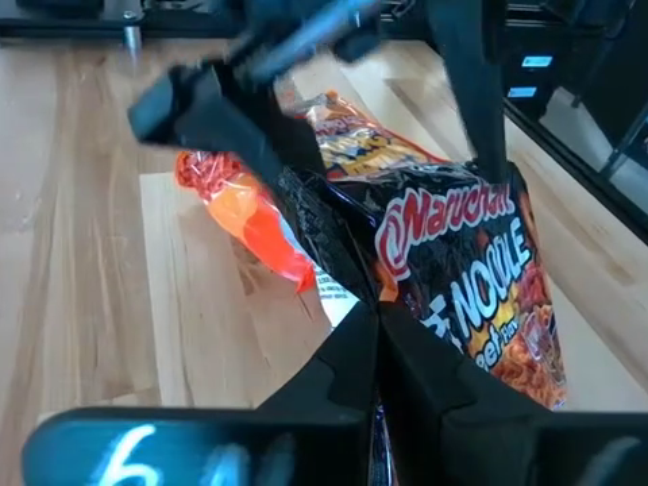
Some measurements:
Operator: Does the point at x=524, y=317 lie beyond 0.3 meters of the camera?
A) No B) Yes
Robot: A)
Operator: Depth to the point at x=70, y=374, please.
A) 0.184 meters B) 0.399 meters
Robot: A)
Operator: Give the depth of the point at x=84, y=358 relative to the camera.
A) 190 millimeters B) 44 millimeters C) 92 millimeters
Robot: A)
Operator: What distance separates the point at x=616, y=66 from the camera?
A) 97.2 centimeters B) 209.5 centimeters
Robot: B)
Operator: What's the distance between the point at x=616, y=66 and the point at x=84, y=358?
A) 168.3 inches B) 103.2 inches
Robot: B)
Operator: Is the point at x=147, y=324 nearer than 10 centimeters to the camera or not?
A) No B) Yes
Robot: A)
